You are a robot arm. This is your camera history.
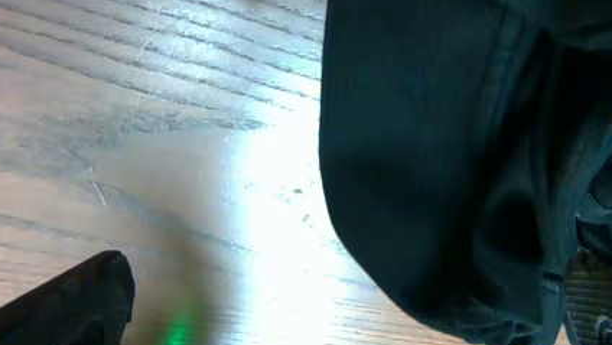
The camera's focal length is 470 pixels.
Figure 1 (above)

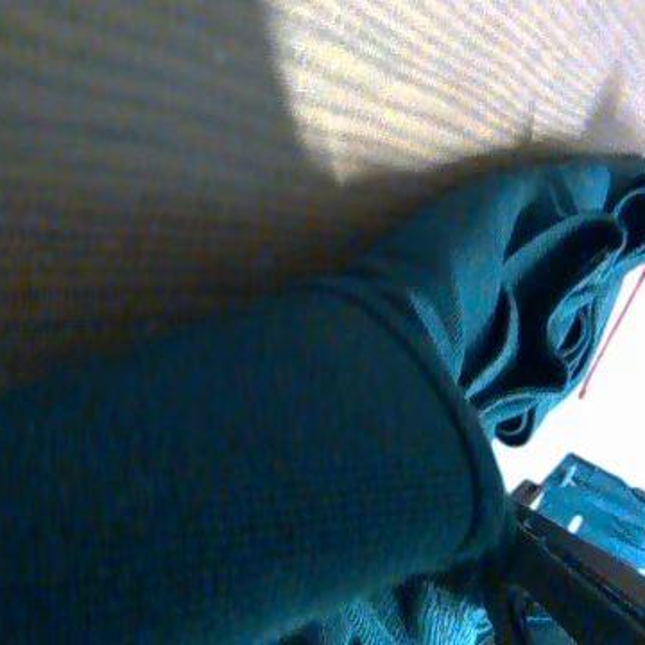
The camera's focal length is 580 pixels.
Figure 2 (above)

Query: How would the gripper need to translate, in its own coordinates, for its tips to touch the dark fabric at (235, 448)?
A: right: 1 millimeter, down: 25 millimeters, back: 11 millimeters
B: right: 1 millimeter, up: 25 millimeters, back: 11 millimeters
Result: B: right: 1 millimeter, up: 25 millimeters, back: 11 millimeters
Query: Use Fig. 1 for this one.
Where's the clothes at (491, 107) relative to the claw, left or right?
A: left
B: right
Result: B: right
